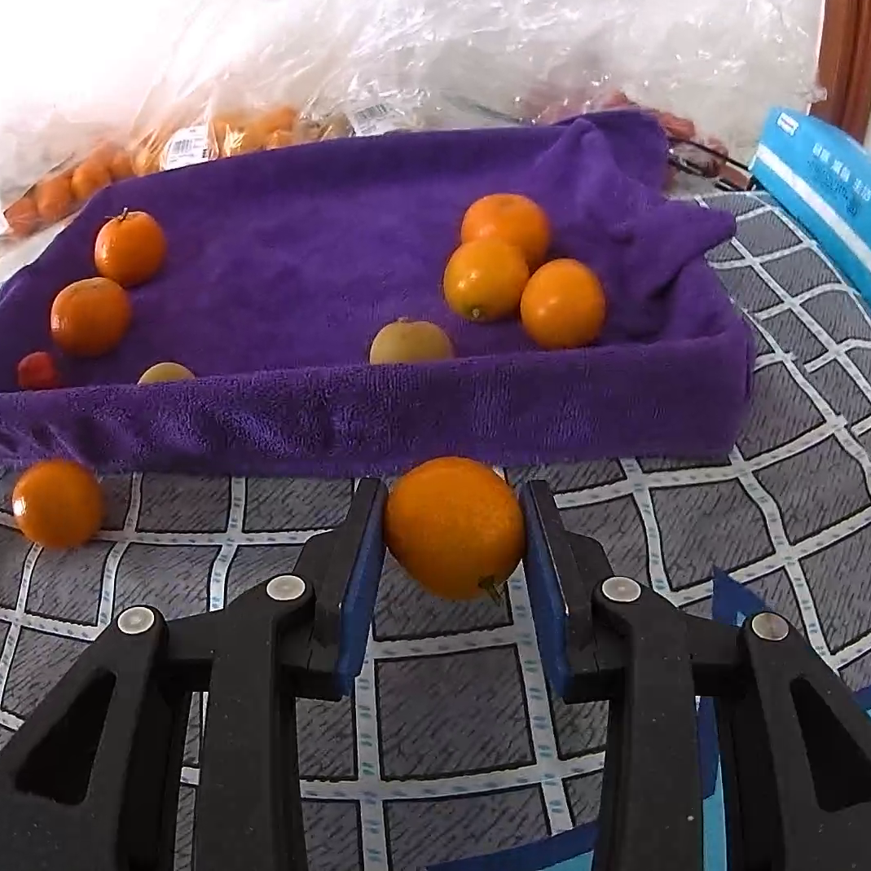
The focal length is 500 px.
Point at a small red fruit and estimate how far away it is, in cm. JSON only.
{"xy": [38, 372], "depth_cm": 16.2}
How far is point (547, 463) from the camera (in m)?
0.153
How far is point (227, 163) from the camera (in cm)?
27.6
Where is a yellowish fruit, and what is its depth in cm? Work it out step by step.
Position in the image: (405, 339)
Opposite edges: (372, 342), (448, 338)
Size in the image = √((448 - 372)² + (342 - 338)²) = 76 px
Actual size ≈ 2.5 cm
Distance from the camera = focal length · actual size / size in the image = 500 · 2.5 / 76 = 16.4 cm
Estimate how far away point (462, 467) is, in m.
0.110
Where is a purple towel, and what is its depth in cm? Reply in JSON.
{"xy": [296, 251], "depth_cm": 24.7}
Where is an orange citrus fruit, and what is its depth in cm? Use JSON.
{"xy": [455, 526], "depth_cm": 9.8}
